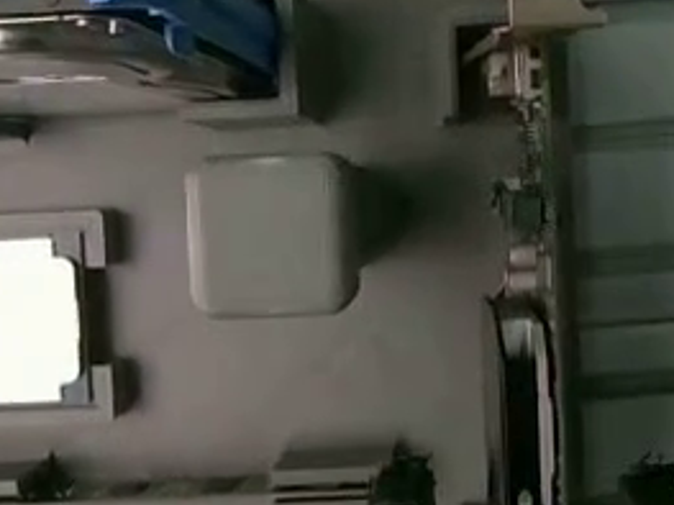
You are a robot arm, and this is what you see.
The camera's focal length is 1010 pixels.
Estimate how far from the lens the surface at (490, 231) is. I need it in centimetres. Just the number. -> 31.7
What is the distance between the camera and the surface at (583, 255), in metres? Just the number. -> 0.316
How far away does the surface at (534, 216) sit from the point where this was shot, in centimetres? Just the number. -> 24.2
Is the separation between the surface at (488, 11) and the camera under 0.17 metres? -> Nope
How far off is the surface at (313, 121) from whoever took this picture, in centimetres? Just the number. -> 30.9
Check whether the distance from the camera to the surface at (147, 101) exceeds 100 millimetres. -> Yep
